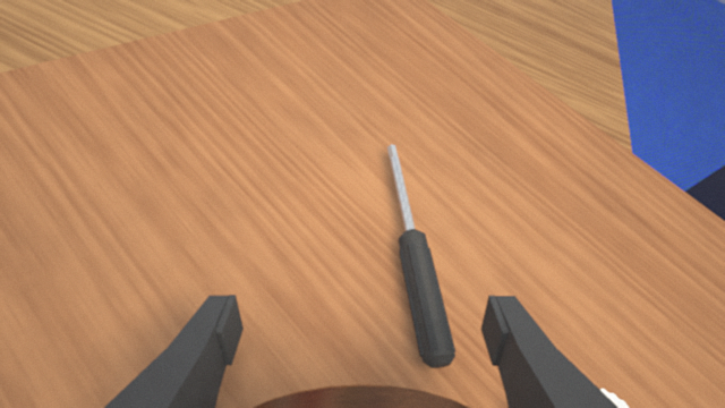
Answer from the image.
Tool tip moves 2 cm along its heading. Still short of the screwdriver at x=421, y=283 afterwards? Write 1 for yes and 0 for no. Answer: 1
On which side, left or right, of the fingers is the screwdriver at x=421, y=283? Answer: That's right.
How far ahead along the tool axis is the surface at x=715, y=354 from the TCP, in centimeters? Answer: Looks like 4.9 cm.
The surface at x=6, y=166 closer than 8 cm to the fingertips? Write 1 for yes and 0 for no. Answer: 0
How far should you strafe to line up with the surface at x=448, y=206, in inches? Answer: 2.0 in right.
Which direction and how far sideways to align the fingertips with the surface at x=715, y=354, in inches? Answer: 8.1 in right, roughly.
